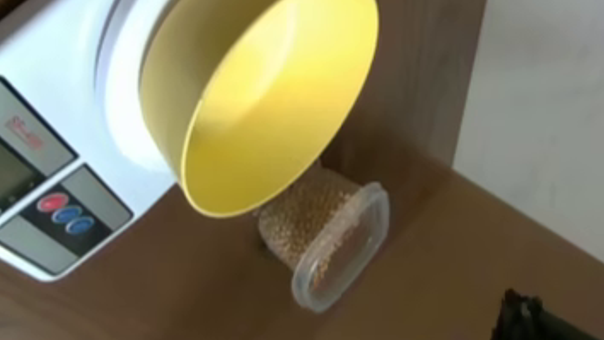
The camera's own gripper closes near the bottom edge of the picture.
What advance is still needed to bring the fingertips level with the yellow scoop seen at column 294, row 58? 19.8 cm
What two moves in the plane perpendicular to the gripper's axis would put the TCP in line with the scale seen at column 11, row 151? left 9.3 cm, then down 3.5 cm
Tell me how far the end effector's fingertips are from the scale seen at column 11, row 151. 16.6 cm
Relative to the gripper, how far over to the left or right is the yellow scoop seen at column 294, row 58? right 3.0 cm
